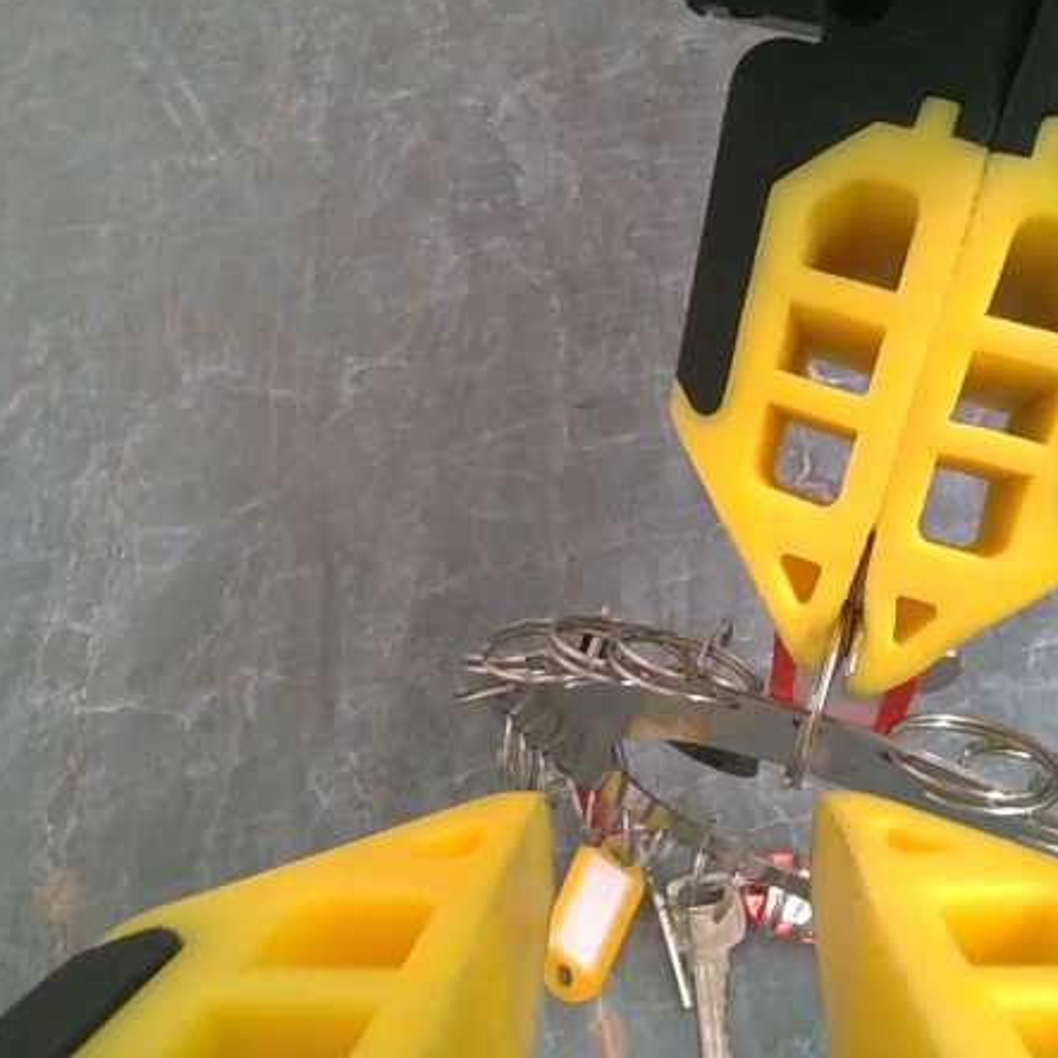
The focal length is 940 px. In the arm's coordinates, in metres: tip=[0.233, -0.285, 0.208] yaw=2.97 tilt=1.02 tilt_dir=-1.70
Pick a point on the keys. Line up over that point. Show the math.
Keys: at (720, 944)
Going straight down, the gripper lands at: (742, 995)
Error right in the picture ≈ -0.006 m
Error up in the picture ≈ 0.012 m
Picture right, in the arm's axes = (cos(yaw), sin(yaw)) = (cos(2.97), sin(2.97)) = (-0.985, 0.171)
Picture up, in the arm's axes = (-sin(yaw), cos(yaw)) = (-0.171, -0.985)
Move = error right × picture right + error up × picture up = -0.006 × (-0.985, 0.171) + 0.012 × (-0.171, -0.985) = (0.004, -0.013) m
Goal = tip + move = (0.233, -0.285) + (0.004, -0.013) = (0.237, -0.298) m
Length of the move = √(0.004² + (-0.013)²) = 0.014 m
Lined up before the move (within 0.02 m)? 0.014 < 0.02, so yes
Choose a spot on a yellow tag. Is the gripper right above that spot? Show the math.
Yellow tag: at (588, 915)
Going straight down, the gripper lands at: (742, 995)
Error right in the picture ≈ -0.041 m
Error up in the picture ≈ 0.017 m
Picture right, in the arm's axes = (cos(yaw), sin(yaw)) = (cos(2.97), sin(2.97)) = (-0.985, 0.171)
Picture up, in the arm's axes = (-sin(yaw), cos(yaw)) = (-0.171, -0.985)
Move = error right × picture right + error up × picture up = -0.041 × (-0.985, 0.171) + 0.017 × (-0.171, -0.985) = (0.037, -0.024) m
Goal = tip + move = (0.233, -0.285) + (0.037, -0.024) = (0.270, -0.309) m
Length of the move = √(0.037² + (-0.024)²) = 0.044 m
Lined up (within 0.02 m)? 0.044 ≥ 0.02, so no
